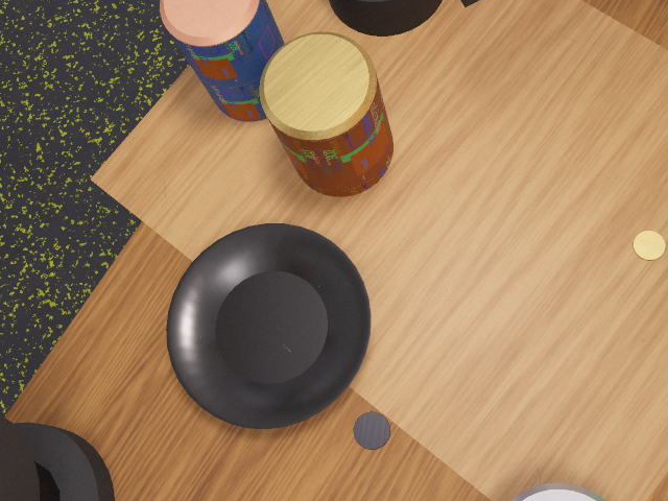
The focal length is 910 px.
Q: Kindly provide the distance between the spot at x=320, y=196 and the can near x=222, y=30. Report lengths in m.
A: About 0.145m apart.
Q: Kindly provide the distance between the spot at x=304, y=434 and the plate near x=268, y=326. Report lengths in m.
A: About 0.079m apart.
Q: Kindly provide the distance between the coin near x=372, y=430 and the spot at x=275, y=60. Report lengths in m.
A: About 0.248m apart.
Q: Kindly provide the distance between the spot at x=407, y=170 and the spot at x=616, y=141. Report lengths in m.
A: About 0.147m apart.
Q: Kindly provide the distance between the spot at x=205, y=353 and the spot at x=246, y=286. Report lengths in m.
A: About 0.055m apart.
Q: What's the camera's distance to the can near x=222, y=30 (m)?
A: Estimated at 0.567m.
Q: Quick one: depth of the coin near x=372, y=430 (m)?
A: Roughly 0.600m from the viewpoint.
